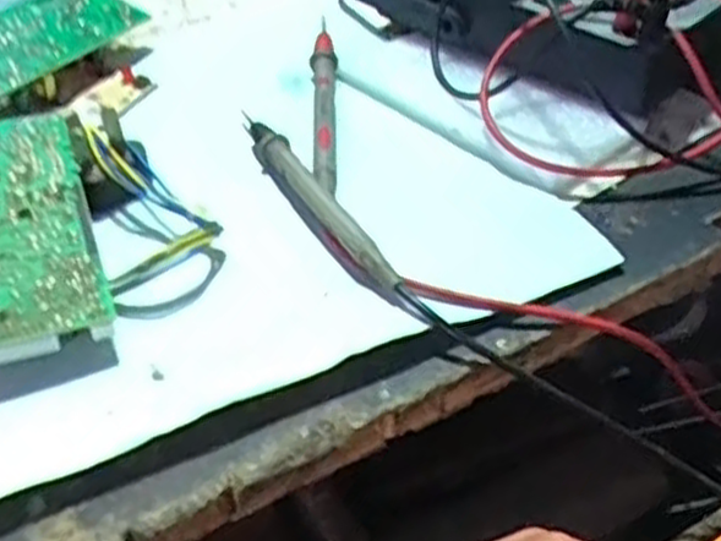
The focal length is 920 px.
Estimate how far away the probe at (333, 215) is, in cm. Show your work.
Edges: (245, 117), (407, 305)
True span ~ 9.8 cm
Apparent span = sqrt((407 - 245)**2 + (305 - 117)**2) = 248 px
Distance from the camera = focal length * true span / apparent span = 920 * 9.8 / 248 = 36.4 cm
